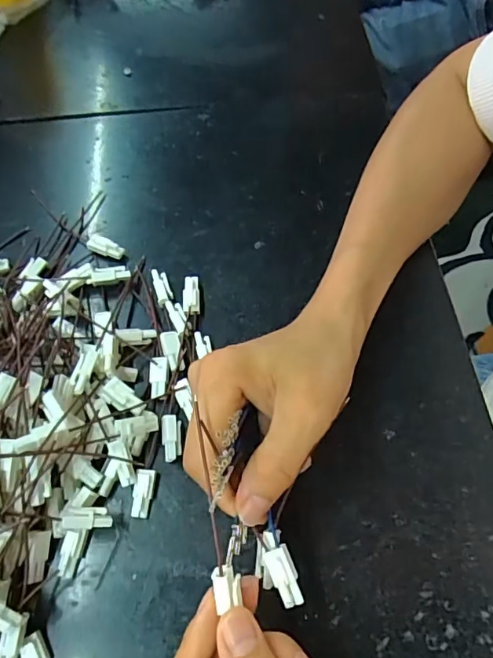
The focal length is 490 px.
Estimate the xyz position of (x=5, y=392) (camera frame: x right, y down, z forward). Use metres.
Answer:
(-0.121, 0.032, 0.248)

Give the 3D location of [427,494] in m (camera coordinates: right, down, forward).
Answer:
(0.100, 0.091, 0.272)

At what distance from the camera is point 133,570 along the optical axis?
10.10 inches

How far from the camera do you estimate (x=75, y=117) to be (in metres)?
0.409

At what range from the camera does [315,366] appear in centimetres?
23.1

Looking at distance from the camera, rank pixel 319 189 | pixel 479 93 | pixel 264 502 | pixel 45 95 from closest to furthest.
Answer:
pixel 264 502
pixel 479 93
pixel 319 189
pixel 45 95

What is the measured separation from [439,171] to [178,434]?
23.0 centimetres

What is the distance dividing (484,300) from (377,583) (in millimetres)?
455

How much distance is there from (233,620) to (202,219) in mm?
258

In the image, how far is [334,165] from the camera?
14.85 inches

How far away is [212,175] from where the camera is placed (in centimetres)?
38.1

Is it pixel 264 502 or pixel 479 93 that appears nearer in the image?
pixel 264 502

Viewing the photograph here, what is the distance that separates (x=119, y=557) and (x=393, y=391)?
18.0 cm

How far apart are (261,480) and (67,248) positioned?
22.4 centimetres

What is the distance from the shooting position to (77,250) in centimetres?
34.6

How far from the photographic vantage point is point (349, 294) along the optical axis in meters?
0.268

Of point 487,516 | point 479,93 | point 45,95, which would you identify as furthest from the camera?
point 45,95

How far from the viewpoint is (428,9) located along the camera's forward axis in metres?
0.718

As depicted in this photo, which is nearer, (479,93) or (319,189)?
(479,93)

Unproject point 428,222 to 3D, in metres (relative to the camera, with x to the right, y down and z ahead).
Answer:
(0.118, -0.069, 0.319)

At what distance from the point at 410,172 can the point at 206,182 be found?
151 mm

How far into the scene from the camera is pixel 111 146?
39.4 cm

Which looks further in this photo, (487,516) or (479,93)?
(479,93)
